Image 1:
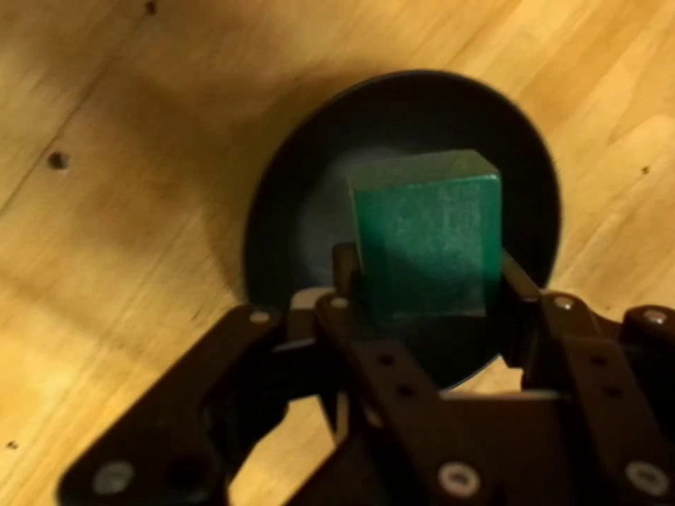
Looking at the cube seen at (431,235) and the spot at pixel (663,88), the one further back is the spot at pixel (663,88).
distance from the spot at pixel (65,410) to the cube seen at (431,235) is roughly 26 cm
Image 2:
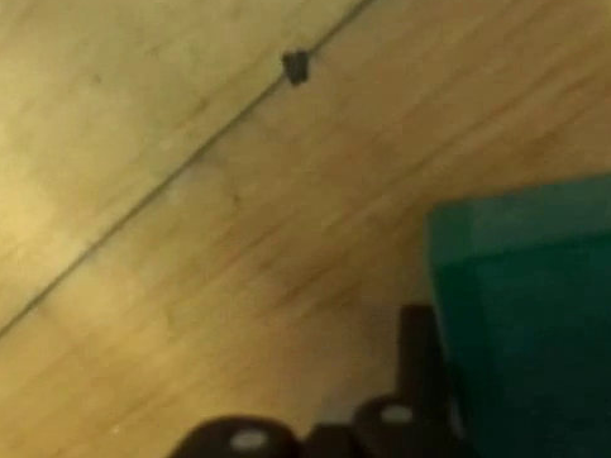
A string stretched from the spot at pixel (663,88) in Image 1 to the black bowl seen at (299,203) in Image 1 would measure 24 cm.
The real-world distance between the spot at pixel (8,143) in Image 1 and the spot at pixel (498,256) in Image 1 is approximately 26 cm.
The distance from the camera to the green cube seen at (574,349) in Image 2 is 14 cm.
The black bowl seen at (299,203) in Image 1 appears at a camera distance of 28 cm.
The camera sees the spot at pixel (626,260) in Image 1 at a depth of 34 cm.
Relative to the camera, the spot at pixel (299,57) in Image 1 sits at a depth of 29 cm.
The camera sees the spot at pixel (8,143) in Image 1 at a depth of 27 cm.
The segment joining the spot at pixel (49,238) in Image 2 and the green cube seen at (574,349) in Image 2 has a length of 10 cm.
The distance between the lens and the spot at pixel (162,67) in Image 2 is 17 cm.
